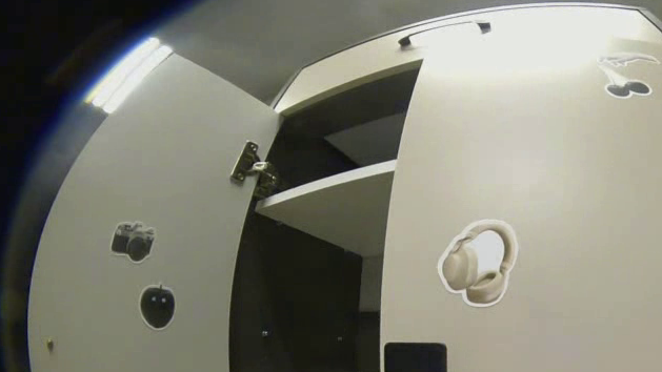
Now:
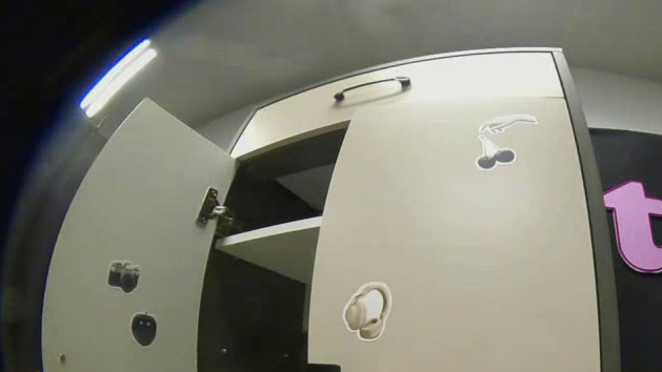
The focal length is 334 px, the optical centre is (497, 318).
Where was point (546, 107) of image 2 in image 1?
[660, 51]
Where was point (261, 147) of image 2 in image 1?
[311, 97]
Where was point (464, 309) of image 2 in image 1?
[626, 261]
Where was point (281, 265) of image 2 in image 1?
[337, 232]
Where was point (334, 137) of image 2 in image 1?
[402, 80]
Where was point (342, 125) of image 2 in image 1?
[413, 65]
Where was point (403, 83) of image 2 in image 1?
[482, 25]
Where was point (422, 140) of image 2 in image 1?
[526, 69]
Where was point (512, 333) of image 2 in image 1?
out of view
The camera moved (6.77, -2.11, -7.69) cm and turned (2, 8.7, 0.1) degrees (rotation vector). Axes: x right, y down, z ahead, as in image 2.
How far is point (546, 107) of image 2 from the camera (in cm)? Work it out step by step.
Match in image 1: (660, 51)
Lens distortion: too large to triangulate
Depth: about 28.6 cm
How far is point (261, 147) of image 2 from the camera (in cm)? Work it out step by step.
Match in image 1: (311, 97)
Lens distortion: too large to triangulate
Depth: about 31.4 cm
